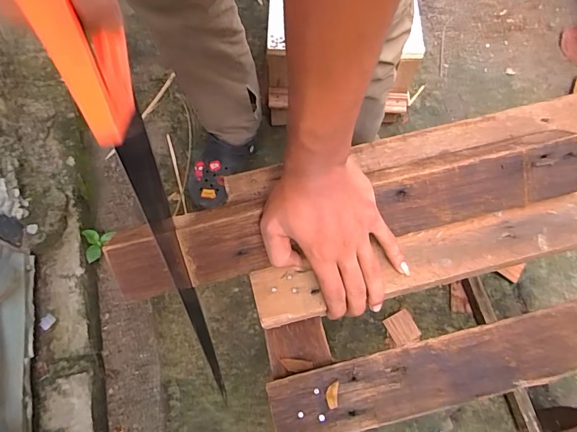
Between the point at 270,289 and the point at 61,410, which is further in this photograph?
the point at 61,410

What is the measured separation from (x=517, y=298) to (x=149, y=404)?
0.742m

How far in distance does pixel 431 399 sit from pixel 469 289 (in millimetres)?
505

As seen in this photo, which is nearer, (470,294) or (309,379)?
(309,379)

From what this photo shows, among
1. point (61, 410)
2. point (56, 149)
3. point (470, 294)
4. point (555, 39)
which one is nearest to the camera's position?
point (61, 410)

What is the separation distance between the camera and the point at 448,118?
952 mm

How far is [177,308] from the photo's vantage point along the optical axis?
831 millimetres

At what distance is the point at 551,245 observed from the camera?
1.300 feet

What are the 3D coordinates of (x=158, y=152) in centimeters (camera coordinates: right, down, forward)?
(-29.4, -14.4, 95.6)

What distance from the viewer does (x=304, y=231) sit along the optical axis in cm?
35.0

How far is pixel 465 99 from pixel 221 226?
2.656 feet

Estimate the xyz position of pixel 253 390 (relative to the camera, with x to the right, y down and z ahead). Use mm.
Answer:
(-63, 319, 765)

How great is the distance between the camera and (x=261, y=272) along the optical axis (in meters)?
0.407

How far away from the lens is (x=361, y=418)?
0.358 metres

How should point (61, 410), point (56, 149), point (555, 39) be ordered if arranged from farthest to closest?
point (555, 39) → point (56, 149) → point (61, 410)

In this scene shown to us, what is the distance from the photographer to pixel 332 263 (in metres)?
0.358

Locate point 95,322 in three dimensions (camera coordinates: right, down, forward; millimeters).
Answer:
(-369, 205, 813)

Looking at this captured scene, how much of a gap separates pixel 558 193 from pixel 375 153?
18.9 centimetres

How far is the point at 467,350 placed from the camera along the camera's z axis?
371 mm

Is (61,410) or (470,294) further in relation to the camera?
(470,294)

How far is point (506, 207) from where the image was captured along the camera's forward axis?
1.338ft

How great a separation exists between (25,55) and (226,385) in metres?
0.830

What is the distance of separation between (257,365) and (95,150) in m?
0.600
